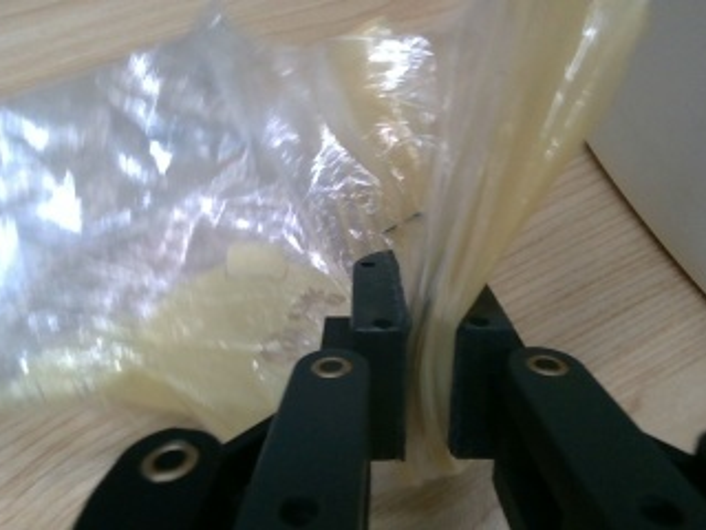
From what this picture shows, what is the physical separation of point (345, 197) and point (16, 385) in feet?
0.30

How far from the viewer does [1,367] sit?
11.9 centimetres

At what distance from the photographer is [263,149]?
0.424 ft

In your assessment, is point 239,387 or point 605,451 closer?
point 605,451

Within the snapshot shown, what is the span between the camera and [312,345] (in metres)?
0.10

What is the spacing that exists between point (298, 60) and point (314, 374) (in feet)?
0.40

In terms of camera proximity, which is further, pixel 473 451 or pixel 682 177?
pixel 682 177

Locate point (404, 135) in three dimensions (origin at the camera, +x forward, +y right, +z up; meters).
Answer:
(0.128, 0.014, 0.035)

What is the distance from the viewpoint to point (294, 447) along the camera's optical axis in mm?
57

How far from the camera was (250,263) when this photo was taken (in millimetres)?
111

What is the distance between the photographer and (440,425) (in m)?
0.08

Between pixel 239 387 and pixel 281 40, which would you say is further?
pixel 281 40

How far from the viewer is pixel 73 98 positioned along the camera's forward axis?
0.516 feet

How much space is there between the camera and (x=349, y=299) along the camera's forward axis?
103 mm

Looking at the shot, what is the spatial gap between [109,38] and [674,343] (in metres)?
0.20

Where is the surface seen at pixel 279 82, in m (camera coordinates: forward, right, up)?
(0.150, -0.023, 0.057)

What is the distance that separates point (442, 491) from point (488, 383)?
0.03 m

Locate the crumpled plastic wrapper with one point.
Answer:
[168, 241]
